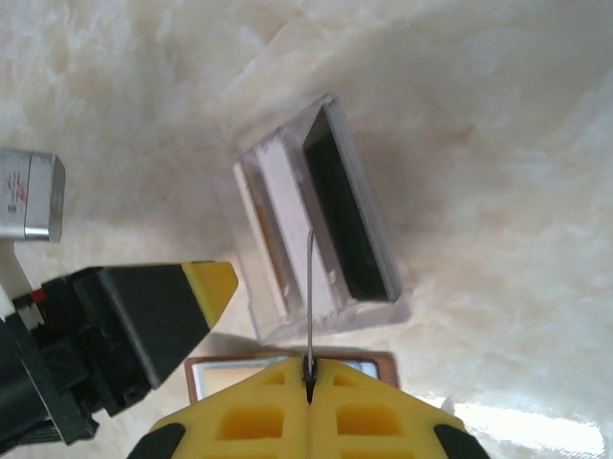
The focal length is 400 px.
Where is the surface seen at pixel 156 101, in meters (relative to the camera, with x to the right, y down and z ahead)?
(-0.123, -0.104, 0.322)

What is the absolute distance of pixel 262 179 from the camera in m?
0.20

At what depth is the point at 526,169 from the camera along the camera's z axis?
0.19m

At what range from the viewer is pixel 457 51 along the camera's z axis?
20.0 cm

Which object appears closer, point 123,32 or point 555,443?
point 555,443

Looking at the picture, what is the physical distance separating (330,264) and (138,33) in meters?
0.28

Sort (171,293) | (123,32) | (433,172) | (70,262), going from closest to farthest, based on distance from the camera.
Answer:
(171,293), (433,172), (123,32), (70,262)

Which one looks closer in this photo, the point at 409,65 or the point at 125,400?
the point at 125,400

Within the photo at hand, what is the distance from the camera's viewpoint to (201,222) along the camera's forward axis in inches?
12.06

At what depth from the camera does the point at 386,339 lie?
233 mm

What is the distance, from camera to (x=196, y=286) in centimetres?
19.2

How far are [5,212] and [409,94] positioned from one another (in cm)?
20.5

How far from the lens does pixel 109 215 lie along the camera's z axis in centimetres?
36.9

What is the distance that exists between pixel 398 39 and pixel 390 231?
0.11 m

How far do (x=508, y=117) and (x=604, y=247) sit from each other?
0.07 meters

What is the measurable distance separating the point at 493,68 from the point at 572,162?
5.9cm

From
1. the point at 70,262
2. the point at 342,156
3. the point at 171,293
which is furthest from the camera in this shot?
the point at 70,262

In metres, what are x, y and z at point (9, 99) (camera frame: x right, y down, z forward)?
(-0.343, -0.150, 0.454)

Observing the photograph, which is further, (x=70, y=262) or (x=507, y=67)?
(x=70, y=262)

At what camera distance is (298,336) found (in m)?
0.26

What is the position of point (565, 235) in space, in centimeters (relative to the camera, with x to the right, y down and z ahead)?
(12.1, 0.3, 18.2)

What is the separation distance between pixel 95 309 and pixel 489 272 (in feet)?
0.62

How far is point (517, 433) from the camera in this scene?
19.9 centimetres
